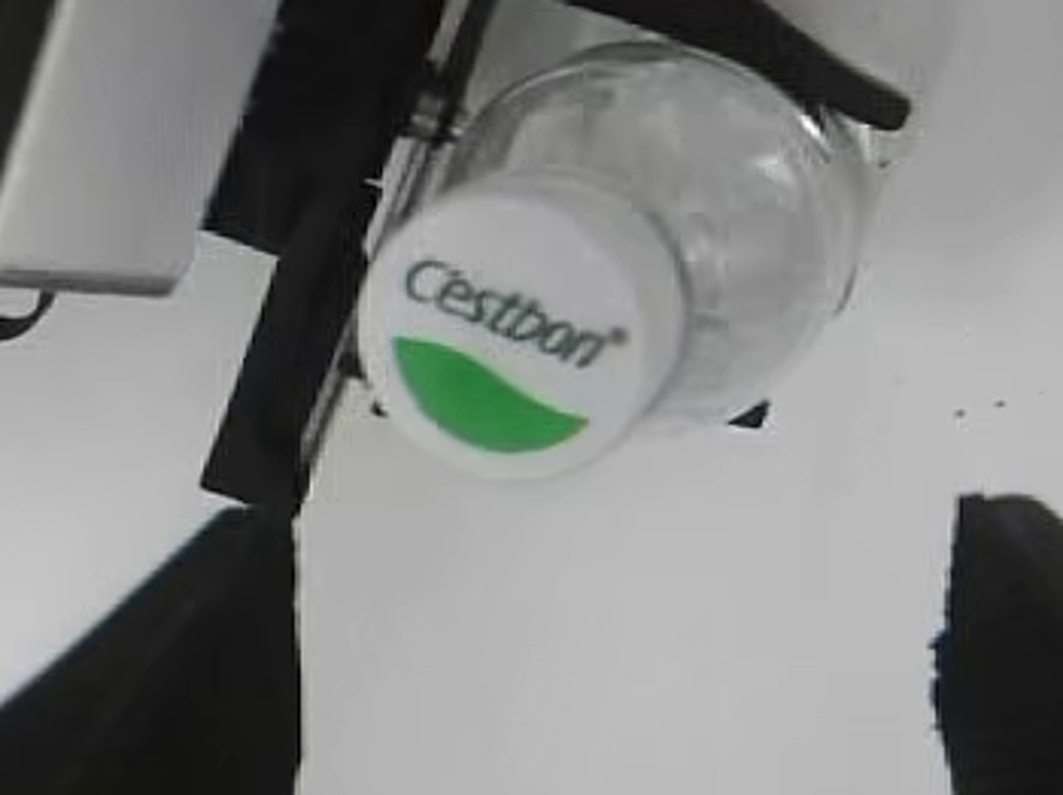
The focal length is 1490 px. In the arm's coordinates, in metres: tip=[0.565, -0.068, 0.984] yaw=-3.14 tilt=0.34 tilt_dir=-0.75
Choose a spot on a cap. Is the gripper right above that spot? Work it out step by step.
Cap: at (517, 326)
Going straight down, the gripper lands at: (784, 344)
Error right in the picture ≈ -0.018 m
Error up in the picture ≈ 0.016 m
Picture right, in the arm's axes = (cos(yaw), sin(yaw)) = (cos(-3.14), sin(-3.14)) = (-1.000, -0.002)
Picture up, in the arm's axes = (-sin(yaw), cos(yaw)) = (0.002, -1.000)
Move = error right × picture right + error up × picture up = -0.018 × (-1.000, -0.002) + 0.016 × (0.002, -1.000) = (0.018, -0.016) m
New position = tip + move = (0.565, -0.068) + (0.018, -0.016) = (0.583, -0.084) m
Distance to move = √(0.018² + (-0.016)²) = 0.024 m
Lined up (within 0.02 m)? 0.024 ≥ 0.02, so no
